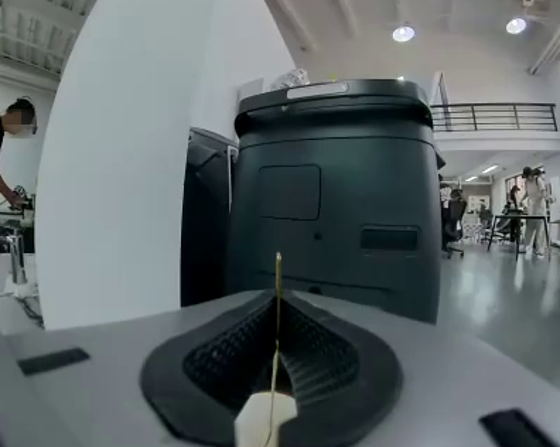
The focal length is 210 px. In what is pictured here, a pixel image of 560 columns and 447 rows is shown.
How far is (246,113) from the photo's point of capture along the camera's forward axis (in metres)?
0.465

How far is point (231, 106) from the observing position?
1646 mm

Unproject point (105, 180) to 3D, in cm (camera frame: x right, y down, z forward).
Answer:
(-25.8, -5.5, 26.0)

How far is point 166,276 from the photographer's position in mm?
372

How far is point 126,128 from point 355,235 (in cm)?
45.8

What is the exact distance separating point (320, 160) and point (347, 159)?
0.192ft

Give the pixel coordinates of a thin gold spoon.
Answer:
(276, 266)

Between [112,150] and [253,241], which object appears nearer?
[112,150]

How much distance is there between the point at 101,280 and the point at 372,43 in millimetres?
6339

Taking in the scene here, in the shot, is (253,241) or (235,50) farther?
(235,50)

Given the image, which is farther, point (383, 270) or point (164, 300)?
point (383, 270)

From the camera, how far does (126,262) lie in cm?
30.4

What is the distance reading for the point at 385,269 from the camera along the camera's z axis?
1.339 feet

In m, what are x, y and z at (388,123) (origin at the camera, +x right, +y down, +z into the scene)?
(0.233, -0.208, 0.393)

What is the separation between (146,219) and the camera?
0.328 metres

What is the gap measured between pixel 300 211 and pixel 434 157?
1.120ft

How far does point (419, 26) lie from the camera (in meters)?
3.144

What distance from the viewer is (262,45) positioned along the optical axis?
6.298 ft
